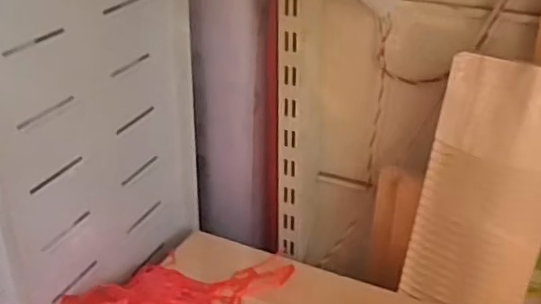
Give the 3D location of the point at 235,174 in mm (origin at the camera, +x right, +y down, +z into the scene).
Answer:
(-56, 36, 1000)

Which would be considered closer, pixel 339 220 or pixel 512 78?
pixel 512 78

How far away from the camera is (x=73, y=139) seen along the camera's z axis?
28.35 inches

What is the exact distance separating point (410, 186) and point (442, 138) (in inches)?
3.93

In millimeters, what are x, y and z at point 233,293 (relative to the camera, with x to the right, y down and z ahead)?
(-49, 187, 821)

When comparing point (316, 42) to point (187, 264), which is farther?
point (187, 264)

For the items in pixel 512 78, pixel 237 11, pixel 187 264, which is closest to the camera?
pixel 512 78

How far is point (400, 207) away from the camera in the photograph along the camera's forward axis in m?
0.857

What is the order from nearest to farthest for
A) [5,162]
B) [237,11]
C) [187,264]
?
[5,162]
[237,11]
[187,264]

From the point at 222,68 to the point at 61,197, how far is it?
1.053ft

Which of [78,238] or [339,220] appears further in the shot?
[339,220]

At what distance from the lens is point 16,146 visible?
63.6 cm

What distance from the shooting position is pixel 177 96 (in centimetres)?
89.6

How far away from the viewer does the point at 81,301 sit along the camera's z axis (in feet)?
2.551

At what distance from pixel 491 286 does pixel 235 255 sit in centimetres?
41.7

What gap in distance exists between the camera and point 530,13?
2.442 feet

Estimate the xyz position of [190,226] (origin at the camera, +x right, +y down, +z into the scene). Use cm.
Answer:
(-13.1, 12.2, 101.8)

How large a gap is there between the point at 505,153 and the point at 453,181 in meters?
0.073

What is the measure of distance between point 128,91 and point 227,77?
184 mm

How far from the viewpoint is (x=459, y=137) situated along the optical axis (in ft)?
2.478

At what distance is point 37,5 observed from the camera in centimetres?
62.3

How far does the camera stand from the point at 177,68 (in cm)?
87.8

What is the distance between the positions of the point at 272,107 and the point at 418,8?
243 millimetres
